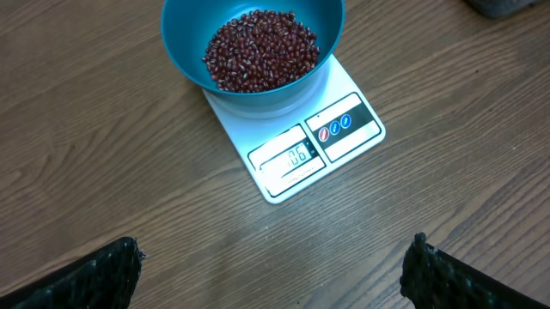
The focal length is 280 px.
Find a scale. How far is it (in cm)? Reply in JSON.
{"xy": [296, 137], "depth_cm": 30.7}
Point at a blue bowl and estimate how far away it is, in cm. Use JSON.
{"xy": [193, 17], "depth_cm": 29.3}
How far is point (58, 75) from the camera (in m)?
0.375
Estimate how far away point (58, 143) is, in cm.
34.8
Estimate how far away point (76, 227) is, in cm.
31.8
